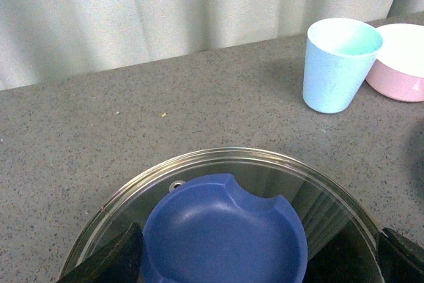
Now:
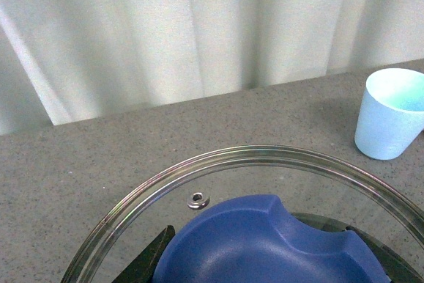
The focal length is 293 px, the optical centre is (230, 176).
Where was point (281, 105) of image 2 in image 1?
[231, 67]
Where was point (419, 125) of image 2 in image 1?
[359, 71]
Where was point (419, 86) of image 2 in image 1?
[359, 33]
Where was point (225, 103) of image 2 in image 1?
[172, 66]
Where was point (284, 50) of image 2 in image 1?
[231, 8]
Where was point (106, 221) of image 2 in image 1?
moved
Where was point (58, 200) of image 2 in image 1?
out of view
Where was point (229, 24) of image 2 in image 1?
out of view
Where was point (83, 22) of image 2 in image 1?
out of view
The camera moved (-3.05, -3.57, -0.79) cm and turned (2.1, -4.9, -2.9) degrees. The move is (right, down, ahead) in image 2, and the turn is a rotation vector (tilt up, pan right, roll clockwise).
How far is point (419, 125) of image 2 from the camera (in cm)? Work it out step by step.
Same point in image 1: (359, 71)
Lens distortion: small
Corrected for the turn = (359, 71) rotated by (-2.1, 4.9, 2.9) degrees = (393, 86)
Disparity in y = 86 − 125 = -39 px
Pixels from centre = 86 − 176 = -90 px
Depth = (focal length × move down − pixels from centre × move ahead) / disparity = (293 × (-3.57) − (-90) × (-0.79)) / (-39) = (-1046.01 − 71.1) / (-39) = -1117.11 / (-39) = 28.6 cm
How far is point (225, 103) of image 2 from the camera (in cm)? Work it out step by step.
Same point in image 1: (172, 66)
Lens distortion: small
Corrected for the turn = (172, 66) rotated by (-2.1, 4.9, 2.9) degrees = (203, 77)
Disparity in y = 77 − 103 = -26 px
Pixels from centre = 77 − 176 = -99 px
Depth = (focal length × move down − pixels from centre × move ahead) / disparity = (293 × (-3.57) − (-99) × (-0.79)) / (-26) = (-1046.01 − 78.21) / (-26) = -1124.22 / (-26) = 43.2 cm
